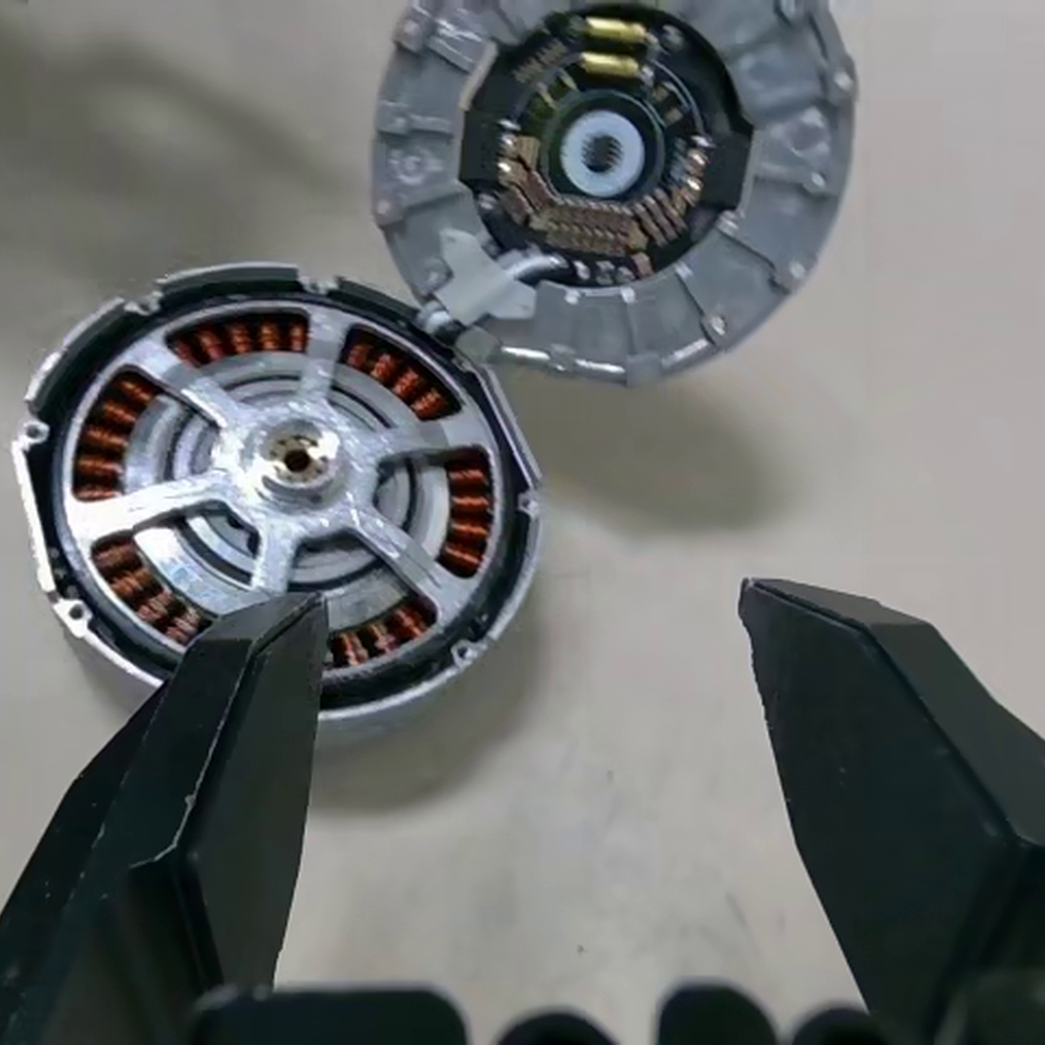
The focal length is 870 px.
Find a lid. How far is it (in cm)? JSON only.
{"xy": [608, 179], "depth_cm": 17.0}
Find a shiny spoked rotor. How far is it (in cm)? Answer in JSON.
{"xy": [251, 434], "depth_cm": 16.0}
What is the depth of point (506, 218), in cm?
17.5
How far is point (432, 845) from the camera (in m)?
0.164
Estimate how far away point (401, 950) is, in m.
0.154
